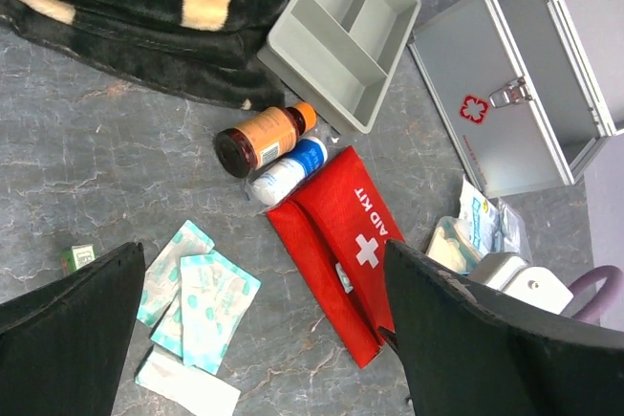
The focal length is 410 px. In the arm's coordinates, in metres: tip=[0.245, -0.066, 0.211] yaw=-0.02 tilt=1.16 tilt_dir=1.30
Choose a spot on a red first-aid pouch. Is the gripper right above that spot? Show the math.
Red first-aid pouch: pixel (333, 221)
Where the gripper would land: (132, 270)
Offset right in the image ≈ 0.183 m
Offset up in the image ≈ 0.050 m
Image right, in the arm's axes = (cos(yaw), sin(yaw)) = (cos(-0.02), sin(-0.02)) = (1.000, -0.020)
Image up, in the arm's axes = (-sin(yaw), cos(yaw)) = (0.020, 1.000)
Move = offset right * image right + offset up * image up = 0.183 * (1.000, -0.020) + 0.050 * (0.020, 1.000) = (0.184, 0.046) m
New position = tip + move = (0.245, -0.066) + (0.184, 0.046) = (0.429, -0.020) m
Length of the move = sqrt(0.184^2 + 0.046^2) = 0.190 m
Lined up (within 0.02 m)? 0.190 >= 0.02, so no
